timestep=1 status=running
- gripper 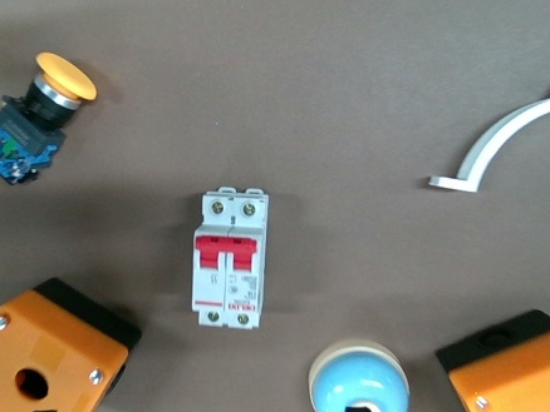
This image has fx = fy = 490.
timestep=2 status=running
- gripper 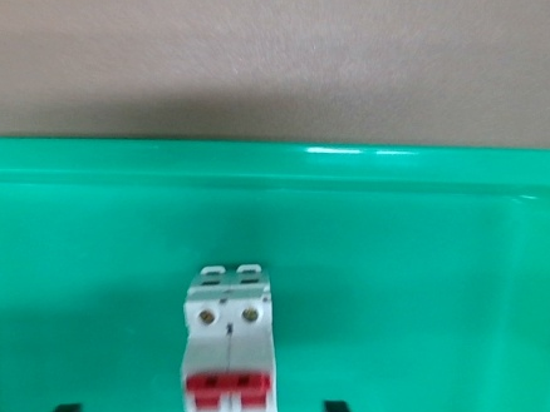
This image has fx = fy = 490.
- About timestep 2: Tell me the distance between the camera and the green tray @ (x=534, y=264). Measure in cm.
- 23.3 cm
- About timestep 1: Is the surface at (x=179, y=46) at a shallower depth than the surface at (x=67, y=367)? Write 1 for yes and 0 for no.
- 0
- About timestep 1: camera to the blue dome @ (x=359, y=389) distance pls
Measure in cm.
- 28.8 cm
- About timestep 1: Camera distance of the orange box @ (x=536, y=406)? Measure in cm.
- 25.8 cm
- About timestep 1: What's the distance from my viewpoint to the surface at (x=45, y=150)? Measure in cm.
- 29.5 cm
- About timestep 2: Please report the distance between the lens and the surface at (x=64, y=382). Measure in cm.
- 24.5 cm
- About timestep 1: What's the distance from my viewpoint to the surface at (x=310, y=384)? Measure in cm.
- 31.6 cm
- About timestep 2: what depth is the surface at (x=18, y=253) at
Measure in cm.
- 22.8 cm
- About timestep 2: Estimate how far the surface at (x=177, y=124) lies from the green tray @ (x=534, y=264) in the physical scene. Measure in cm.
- 17.6 cm
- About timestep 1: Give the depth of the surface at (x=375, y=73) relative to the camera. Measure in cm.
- 30.1 cm
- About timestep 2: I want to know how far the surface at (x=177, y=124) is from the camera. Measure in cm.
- 21.9 cm
